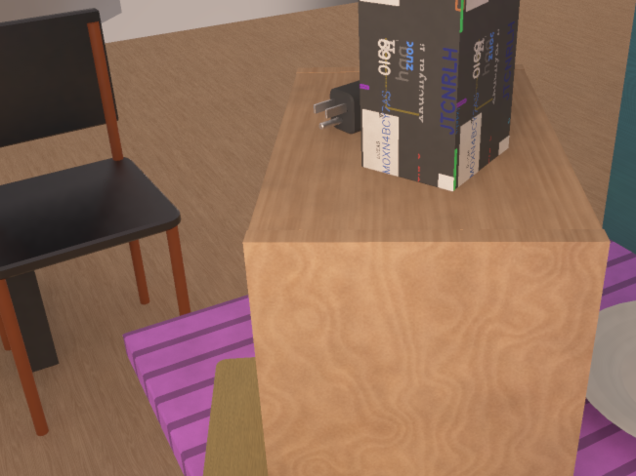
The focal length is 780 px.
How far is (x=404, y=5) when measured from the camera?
1.402 feet

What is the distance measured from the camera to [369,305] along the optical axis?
1.432ft

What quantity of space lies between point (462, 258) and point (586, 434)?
30.5 cm

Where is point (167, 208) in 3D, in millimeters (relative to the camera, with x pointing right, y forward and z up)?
(-347, 1804, 69)

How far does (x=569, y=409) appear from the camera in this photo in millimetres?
464

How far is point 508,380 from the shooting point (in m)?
0.456

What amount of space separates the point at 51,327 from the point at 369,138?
1.918 metres

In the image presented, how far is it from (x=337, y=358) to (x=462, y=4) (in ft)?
0.692

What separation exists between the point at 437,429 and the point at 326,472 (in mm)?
80

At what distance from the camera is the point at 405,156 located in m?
0.472

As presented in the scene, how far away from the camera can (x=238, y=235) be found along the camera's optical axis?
260.8 centimetres

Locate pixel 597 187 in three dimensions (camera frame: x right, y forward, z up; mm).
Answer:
(1011, 2788, 182)

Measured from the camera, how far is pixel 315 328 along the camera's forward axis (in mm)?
447

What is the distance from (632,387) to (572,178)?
0.293 metres

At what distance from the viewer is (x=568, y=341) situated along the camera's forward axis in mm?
439

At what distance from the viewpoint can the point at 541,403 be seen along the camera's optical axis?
463 mm

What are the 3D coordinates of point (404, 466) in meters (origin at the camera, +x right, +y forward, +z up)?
(0.055, 0.497, -0.146)
